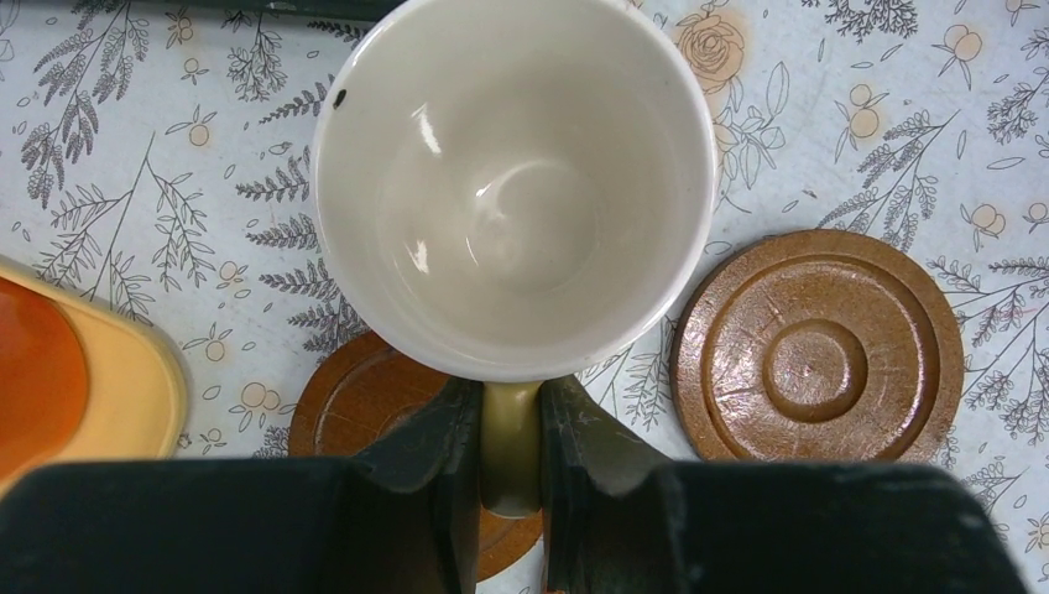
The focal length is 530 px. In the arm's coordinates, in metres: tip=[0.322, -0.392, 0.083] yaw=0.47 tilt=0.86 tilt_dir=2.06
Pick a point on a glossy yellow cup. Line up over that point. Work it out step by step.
Glossy yellow cup: pixel (513, 186)
Where the gripper would land: (519, 369)
Offset right in the picture ~ -0.001 m
Offset up in the picture ~ 0.049 m
Picture right, in the arm's axes = (cos(yaw), sin(yaw)) = (cos(0.47), sin(0.47)) = (0.892, 0.453)
Picture up, in the arm's axes = (-sin(yaw), cos(yaw)) = (-0.453, 0.892)
Move = offset right * picture right + offset up * picture up = -0.001 * (0.892, 0.453) + 0.049 * (-0.453, 0.892) = (-0.023, 0.043) m
New position = tip + move = (0.322, -0.392) + (-0.023, 0.043) = (0.299, -0.349) m
Distance to move = sqrt((-0.023)**2 + 0.043**2) = 0.049 m
Lined up already (within 0.02 m)? 0.049 >= 0.02, so no
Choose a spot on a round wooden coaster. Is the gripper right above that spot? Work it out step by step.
Round wooden coaster: pixel (359, 415)
Where the gripper would land: (519, 369)
Offset right in the picture ~ -0.065 m
Offset up in the picture ~ -0.027 m
Picture right, in the arm's axes = (cos(yaw), sin(yaw)) = (cos(0.47), sin(0.47)) = (0.892, 0.453)
Picture up, in the arm's axes = (-sin(yaw), cos(yaw)) = (-0.453, 0.892)
Move = offset right * picture right + offset up * picture up = -0.065 * (0.892, 0.453) + (-0.027) * (-0.453, 0.892) = (-0.046, -0.054) m
New position = tip + move = (0.322, -0.392) + (-0.046, -0.054) = (0.276, -0.446) m
Distance to move = sqrt((-0.046)**2 + (-0.054)**2) = 0.071 m
Lined up (within 0.02 m)? 0.071 >= 0.02, so no
